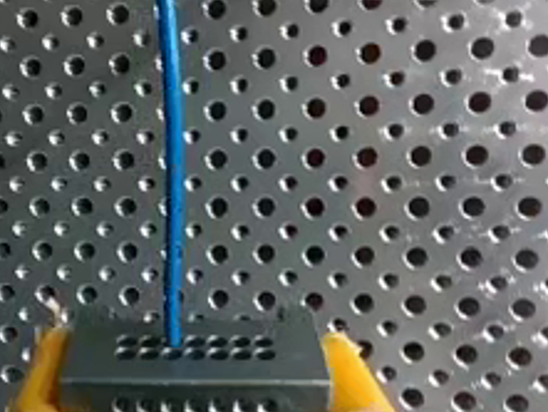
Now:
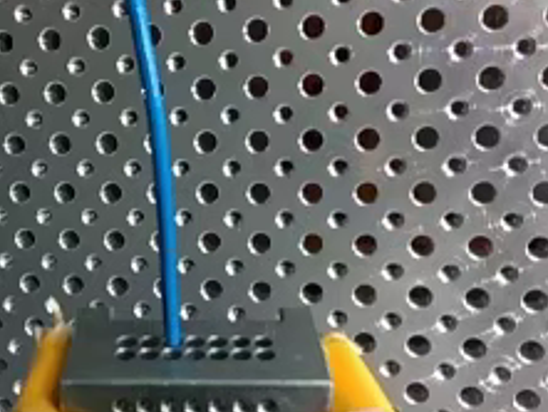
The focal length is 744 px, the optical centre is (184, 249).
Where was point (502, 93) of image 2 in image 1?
[485, 168]
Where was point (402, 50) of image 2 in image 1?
[397, 129]
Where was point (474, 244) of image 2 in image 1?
[463, 303]
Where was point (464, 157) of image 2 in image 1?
[452, 226]
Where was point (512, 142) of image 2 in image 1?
[495, 212]
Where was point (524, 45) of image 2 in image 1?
[505, 127]
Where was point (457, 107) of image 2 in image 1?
[445, 181]
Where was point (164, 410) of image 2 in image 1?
moved
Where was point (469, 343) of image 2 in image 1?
[460, 394]
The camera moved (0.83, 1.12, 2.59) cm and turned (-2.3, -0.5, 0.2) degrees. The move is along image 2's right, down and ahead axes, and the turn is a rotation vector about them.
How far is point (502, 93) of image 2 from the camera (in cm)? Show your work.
Match in image 1: (485, 168)
Lens distortion: small
With the camera's turn undone = (485, 168) rotated by (2.3, 0.5, -0.2) degrees = (494, 136)
Parallax in y = 136 - 93 = 43 px
Pixels from centre = 136 - 249 = -113 px
Depth = (focal length * move down - pixels from centre * move ahead) / parallax = (744 * 1.12 - (-113) * 2.59) / 43 = (833.28 - (-292.67)) / 43 = 1125.95 / 43 = 26.2 cm
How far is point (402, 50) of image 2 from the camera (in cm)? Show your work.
Match in image 1: (397, 129)
Lens distortion: small
With the camera's turn undone = (397, 129) rotated by (2.3, 0.5, -0.2) degrees = (405, 97)
Parallax in y = 97 - 50 = 47 px
Pixels from centre = 97 - 249 = -152 px
Depth = (focal length * move down - pixels from centre * move ahead) / parallax = (744 * 1.12 - (-152) * 2.59) / 47 = (833.28 - (-393.68)) / 47 = 1226.96 / 47 = 26.1 cm
